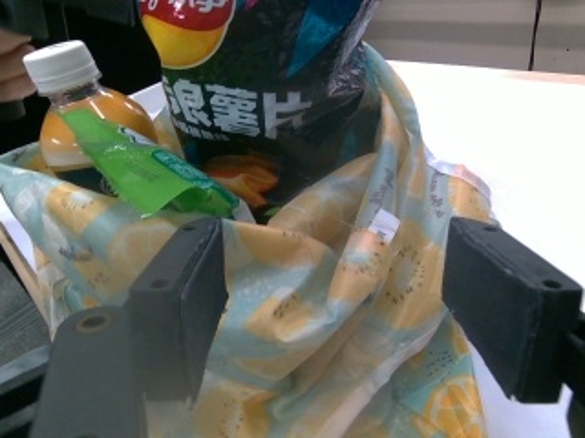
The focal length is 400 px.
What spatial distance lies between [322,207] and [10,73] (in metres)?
0.251

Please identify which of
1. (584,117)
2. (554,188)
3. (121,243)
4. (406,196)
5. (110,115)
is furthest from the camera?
(584,117)

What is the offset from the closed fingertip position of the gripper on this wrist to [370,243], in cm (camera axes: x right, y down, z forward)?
(1.8, 0.3, 3.4)

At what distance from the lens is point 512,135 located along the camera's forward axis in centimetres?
36.0

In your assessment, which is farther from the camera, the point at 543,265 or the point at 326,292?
the point at 326,292

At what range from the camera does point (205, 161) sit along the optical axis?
192 millimetres

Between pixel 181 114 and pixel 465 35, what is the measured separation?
63.96 inches

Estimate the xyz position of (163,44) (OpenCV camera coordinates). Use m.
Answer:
(-0.050, -0.067, 0.153)

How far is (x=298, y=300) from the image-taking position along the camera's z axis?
0.461ft

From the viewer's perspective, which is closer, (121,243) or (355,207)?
(121,243)

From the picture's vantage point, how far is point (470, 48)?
1498mm

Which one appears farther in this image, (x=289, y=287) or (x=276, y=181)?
(x=276, y=181)

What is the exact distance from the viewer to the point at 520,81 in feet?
1.461

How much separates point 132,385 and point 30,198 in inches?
5.79

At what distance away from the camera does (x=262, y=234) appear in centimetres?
13.5

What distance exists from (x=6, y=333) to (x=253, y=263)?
157.4 cm

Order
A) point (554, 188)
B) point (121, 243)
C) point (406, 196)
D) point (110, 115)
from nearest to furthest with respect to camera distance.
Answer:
point (121, 243), point (406, 196), point (110, 115), point (554, 188)

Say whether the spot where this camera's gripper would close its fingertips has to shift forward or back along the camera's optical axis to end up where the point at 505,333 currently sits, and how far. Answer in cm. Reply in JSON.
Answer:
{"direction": "back", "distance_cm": 3.8}

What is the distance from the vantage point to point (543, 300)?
0.065 m

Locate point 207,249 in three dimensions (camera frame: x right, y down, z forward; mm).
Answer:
(-18, 7, 87)

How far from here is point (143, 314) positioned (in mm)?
69

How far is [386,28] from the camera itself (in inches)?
66.10

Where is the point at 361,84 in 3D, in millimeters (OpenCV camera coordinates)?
(29, -57, 169)

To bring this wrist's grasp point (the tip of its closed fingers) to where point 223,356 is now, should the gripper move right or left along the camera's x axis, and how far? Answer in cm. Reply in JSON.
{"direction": "left", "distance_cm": 3.4}

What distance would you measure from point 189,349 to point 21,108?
316mm

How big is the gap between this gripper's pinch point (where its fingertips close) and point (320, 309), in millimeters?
38
